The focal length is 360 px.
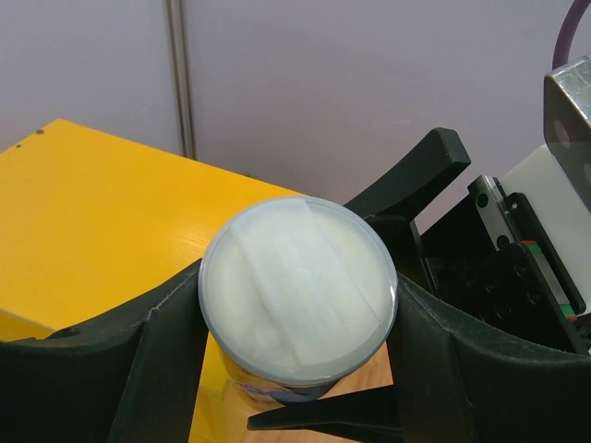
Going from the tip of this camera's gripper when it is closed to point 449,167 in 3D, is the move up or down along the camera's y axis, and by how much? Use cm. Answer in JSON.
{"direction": "up", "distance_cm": 4.1}

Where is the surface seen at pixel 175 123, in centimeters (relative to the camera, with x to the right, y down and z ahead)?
(-28.3, -22.9, 81.1)

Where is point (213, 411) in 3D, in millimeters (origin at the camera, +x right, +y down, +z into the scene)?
(-72, 154, 296)

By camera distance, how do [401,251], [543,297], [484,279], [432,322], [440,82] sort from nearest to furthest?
[432,322], [543,297], [484,279], [401,251], [440,82]

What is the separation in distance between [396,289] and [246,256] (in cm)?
5.1

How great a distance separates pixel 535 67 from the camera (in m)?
0.519

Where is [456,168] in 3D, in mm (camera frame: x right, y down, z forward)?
(63, -23, 145)

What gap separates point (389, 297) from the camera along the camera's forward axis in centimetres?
11.8

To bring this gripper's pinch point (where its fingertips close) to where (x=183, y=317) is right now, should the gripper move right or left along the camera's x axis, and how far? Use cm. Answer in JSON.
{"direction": "left", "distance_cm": 3.2}

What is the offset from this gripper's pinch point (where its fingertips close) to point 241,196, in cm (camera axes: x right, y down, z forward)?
(-6.7, -5.1, 26.1)

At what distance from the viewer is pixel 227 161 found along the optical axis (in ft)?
2.859

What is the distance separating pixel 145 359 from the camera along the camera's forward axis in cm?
7.6

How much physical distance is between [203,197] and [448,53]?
1.423 feet

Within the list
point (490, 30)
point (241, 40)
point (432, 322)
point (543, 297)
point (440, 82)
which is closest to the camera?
point (432, 322)

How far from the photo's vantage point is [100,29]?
1.802ft

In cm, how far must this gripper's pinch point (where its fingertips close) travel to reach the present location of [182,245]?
23.4

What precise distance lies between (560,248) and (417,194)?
0.056 meters

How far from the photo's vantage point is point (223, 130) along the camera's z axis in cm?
81.3

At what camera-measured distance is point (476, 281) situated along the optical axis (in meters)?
0.145

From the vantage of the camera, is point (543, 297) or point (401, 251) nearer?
point (543, 297)

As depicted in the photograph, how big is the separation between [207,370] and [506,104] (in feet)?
1.888

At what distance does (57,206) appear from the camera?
364 mm

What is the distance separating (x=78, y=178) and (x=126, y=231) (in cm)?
10.1

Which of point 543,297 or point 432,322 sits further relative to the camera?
point 543,297

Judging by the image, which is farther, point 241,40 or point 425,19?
point 241,40

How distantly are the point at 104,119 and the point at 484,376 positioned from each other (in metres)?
0.706

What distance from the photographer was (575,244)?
125mm
